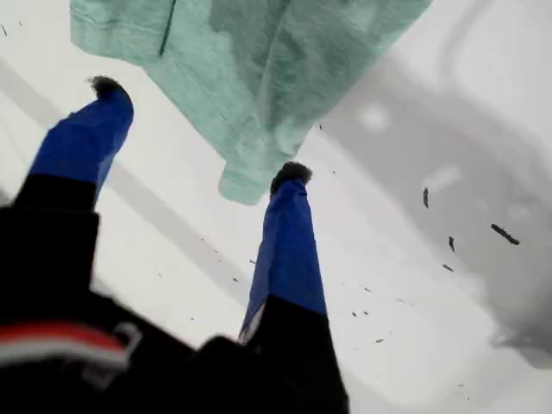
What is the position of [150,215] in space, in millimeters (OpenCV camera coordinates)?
(-84, 5, 291)

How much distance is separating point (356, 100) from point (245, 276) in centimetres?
15.1

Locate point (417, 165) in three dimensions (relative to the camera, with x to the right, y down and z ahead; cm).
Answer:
(6.7, -2.0, 19.8)

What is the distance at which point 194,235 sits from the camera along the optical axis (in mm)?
286

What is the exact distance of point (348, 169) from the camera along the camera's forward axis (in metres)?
0.21

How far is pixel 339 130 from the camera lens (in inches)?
7.92

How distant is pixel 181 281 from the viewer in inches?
12.65

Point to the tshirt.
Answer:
(260, 78)

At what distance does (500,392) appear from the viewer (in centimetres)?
26.7

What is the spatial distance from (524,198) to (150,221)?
22.3 centimetres

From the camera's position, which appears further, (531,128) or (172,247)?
(172,247)

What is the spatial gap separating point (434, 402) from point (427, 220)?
6.04 inches

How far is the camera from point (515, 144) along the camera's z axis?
0.580 feet

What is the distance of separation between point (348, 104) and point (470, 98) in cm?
5.0

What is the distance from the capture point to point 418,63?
17.1 cm

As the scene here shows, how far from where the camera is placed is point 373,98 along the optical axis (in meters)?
0.19

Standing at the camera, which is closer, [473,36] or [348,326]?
[473,36]
